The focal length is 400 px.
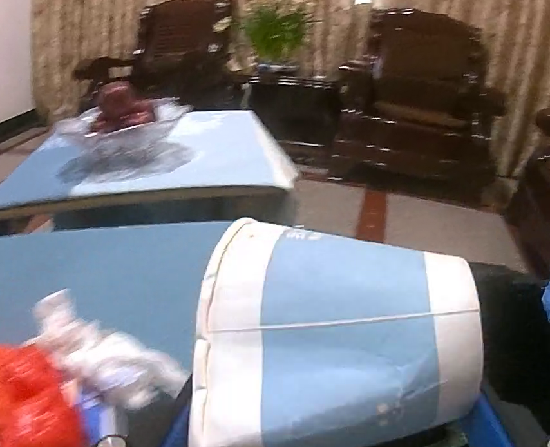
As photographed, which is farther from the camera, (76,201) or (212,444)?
(76,201)

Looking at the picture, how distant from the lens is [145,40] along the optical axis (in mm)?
2589

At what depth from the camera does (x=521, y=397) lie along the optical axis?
0.356 m

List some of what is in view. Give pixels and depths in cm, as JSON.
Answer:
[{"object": "paper cup", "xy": [335, 356], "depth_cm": 9.0}, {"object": "counter", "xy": [12, 299], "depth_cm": 35.8}, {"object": "red bag", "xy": [47, 422], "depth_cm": 16.9}]

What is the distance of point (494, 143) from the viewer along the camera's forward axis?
239.4 cm

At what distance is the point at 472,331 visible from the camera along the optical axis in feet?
0.278

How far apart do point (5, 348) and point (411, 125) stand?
1874 mm

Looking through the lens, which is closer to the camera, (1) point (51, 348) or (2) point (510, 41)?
(1) point (51, 348)

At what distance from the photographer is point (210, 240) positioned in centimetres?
47.0

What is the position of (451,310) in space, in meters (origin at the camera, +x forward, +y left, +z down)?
(0.088, -0.043, 0.021)

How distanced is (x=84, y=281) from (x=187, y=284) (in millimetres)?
118

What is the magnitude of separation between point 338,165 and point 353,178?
111 millimetres

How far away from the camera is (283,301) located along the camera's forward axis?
100 millimetres

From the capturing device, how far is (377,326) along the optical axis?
0.297 feet

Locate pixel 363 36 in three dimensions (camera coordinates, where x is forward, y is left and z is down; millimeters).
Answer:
(2388, -540, -1262)

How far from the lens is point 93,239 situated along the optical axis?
1.534 ft

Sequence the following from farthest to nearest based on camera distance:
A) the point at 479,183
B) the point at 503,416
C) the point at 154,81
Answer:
the point at 154,81, the point at 479,183, the point at 503,416
